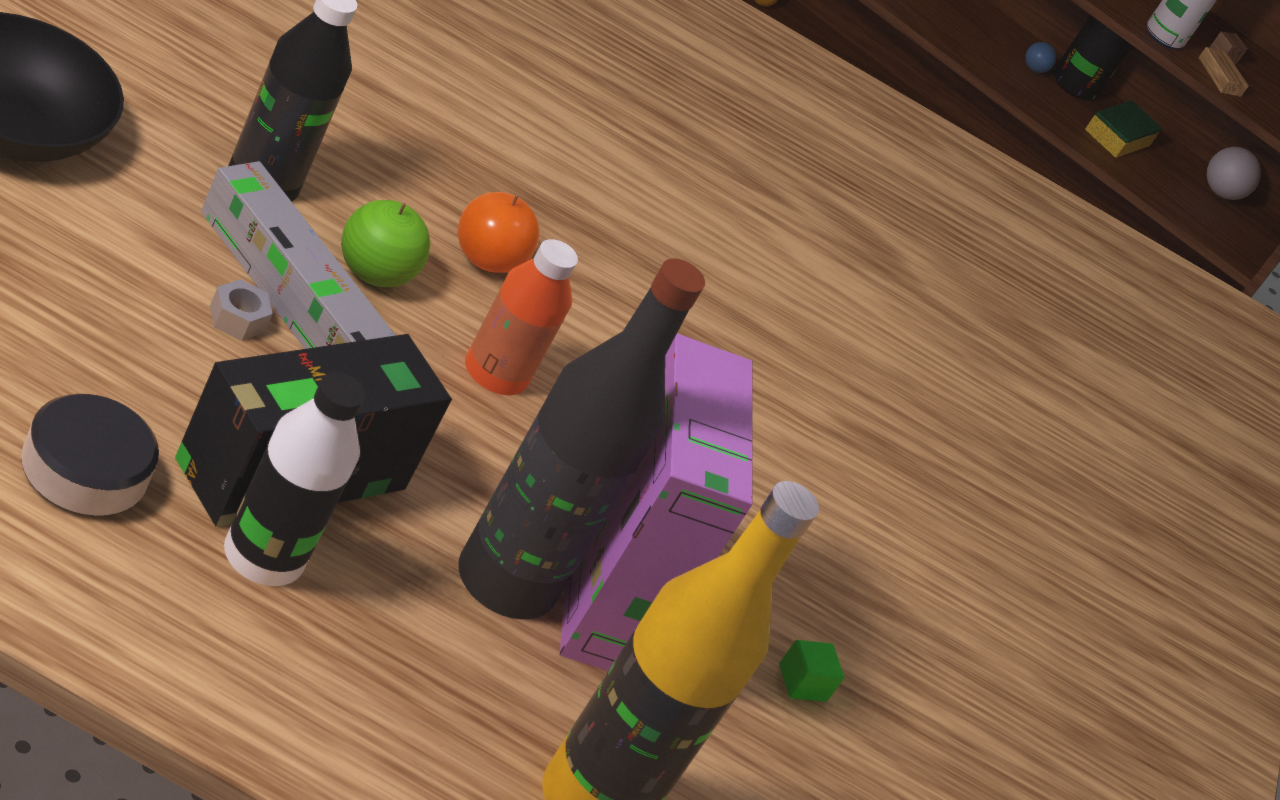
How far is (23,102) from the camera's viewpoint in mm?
1822

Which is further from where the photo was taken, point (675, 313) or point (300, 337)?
point (300, 337)

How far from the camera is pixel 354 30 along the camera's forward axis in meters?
2.078

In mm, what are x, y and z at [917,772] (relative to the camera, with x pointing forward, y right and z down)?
(1719, 200, 269)

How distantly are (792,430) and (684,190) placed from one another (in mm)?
288

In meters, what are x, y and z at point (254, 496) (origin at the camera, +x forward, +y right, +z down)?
(1.551, -0.251, 0.063)

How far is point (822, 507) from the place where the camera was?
188.5 cm

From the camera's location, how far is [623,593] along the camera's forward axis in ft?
5.278

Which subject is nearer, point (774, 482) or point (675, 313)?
point (675, 313)

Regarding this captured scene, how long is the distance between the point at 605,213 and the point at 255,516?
0.585 m

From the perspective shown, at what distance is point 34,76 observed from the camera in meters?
1.838

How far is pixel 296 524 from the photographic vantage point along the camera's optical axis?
1.548 meters

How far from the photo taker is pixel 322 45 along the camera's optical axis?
5.832 ft

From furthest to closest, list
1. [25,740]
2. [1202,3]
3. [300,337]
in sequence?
[1202,3]
[25,740]
[300,337]

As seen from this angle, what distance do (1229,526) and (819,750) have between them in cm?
58.2

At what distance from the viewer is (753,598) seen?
1.421 metres

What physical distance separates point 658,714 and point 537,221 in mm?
564
